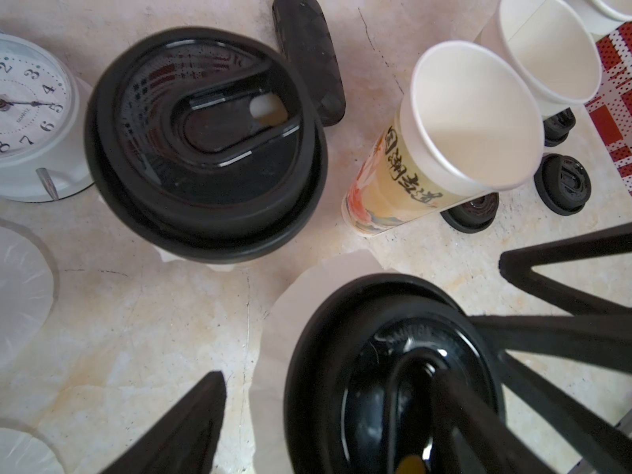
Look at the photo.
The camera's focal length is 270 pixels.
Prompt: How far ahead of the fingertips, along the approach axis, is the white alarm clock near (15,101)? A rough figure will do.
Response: 6 in.

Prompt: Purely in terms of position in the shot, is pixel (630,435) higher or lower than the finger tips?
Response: Lower.

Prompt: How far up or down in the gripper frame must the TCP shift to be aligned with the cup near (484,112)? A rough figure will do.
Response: Up: 3 in.

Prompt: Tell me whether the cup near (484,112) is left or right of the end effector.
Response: right

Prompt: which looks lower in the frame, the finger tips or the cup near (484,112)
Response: The finger tips.

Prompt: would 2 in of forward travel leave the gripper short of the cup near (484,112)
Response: yes

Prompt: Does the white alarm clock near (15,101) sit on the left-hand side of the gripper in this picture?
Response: yes

